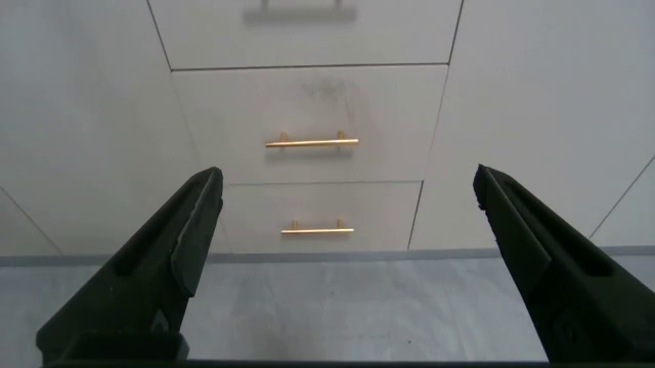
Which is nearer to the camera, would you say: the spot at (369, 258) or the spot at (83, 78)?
spot at (83, 78)
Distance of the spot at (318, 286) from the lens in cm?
80.8
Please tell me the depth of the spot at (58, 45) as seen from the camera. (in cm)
45.3
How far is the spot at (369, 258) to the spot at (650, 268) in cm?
71.5
